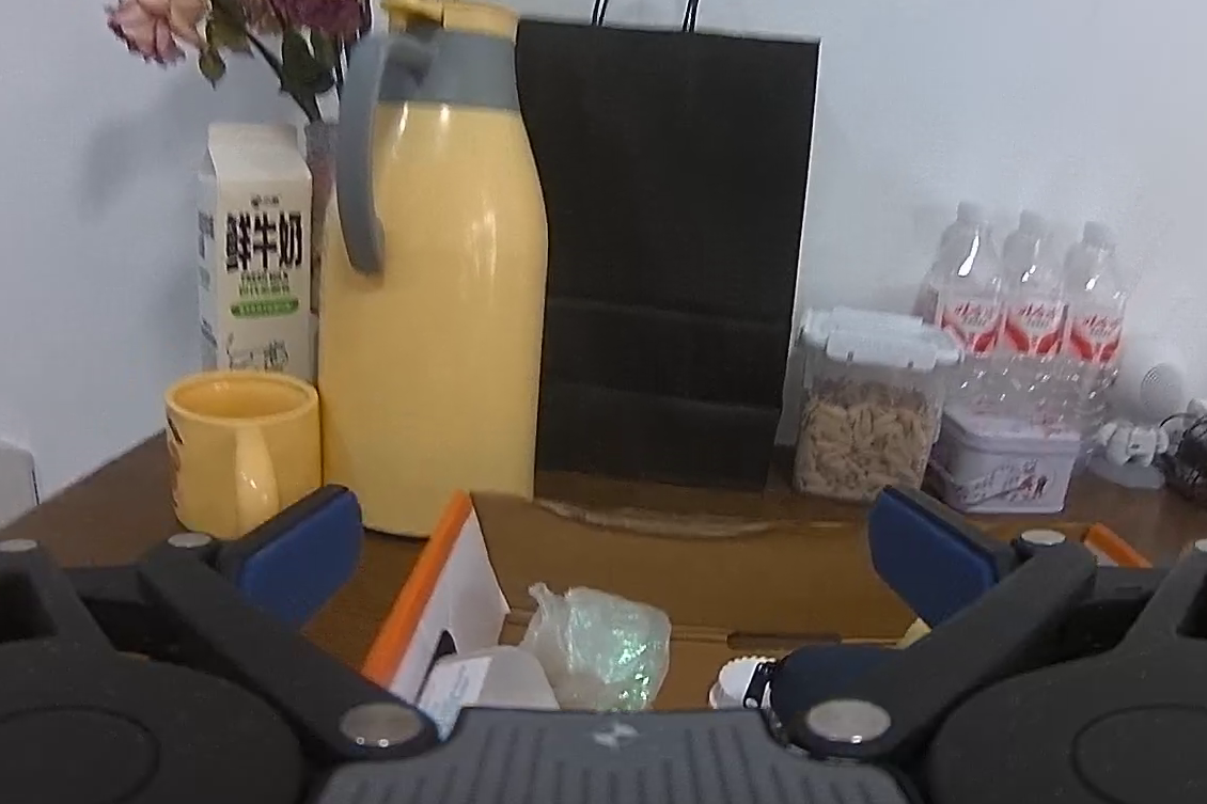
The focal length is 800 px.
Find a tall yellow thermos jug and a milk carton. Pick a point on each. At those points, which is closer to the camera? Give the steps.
Tall yellow thermos jug: at (436, 220), depth ≈ 42.3 cm
Milk carton: at (251, 224), depth ≈ 51.0 cm
Compare the depths: 42.3 < 51.0
Closer: tall yellow thermos jug
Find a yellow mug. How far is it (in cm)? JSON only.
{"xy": [239, 431], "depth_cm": 38.6}
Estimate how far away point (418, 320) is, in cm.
42.8
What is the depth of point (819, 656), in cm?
26.7
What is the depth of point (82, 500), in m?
0.413
